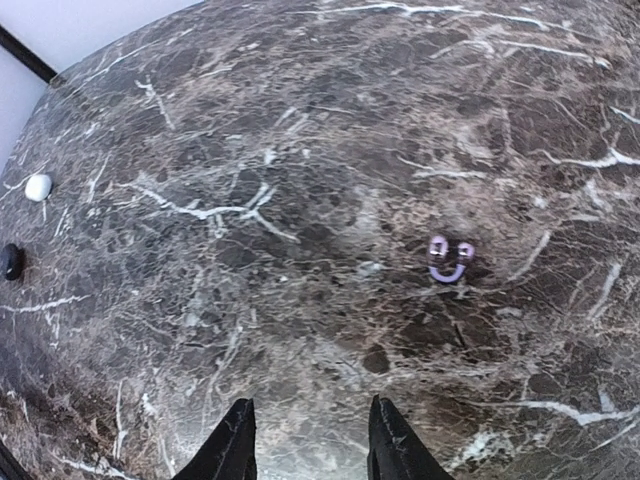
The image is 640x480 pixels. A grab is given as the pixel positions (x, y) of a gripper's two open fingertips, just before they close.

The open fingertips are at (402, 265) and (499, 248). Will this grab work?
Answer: Yes

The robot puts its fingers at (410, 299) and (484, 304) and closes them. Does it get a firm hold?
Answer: No

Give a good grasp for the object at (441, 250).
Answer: [[406, 274], [493, 243]]

